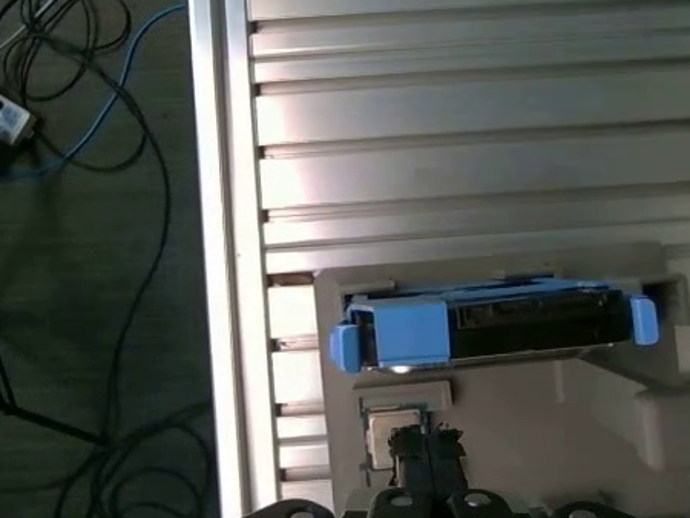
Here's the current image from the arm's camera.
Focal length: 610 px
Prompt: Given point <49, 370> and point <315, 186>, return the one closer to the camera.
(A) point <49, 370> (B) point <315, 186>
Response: B

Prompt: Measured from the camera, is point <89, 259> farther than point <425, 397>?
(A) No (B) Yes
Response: B

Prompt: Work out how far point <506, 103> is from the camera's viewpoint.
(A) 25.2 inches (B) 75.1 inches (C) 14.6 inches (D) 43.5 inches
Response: C

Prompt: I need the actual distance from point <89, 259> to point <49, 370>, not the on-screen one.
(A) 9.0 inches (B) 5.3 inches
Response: A

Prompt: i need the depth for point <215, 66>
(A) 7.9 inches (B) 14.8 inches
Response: B

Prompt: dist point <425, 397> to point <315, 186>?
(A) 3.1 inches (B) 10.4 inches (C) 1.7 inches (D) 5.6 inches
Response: D

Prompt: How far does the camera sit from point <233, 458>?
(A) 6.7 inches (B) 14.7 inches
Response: B

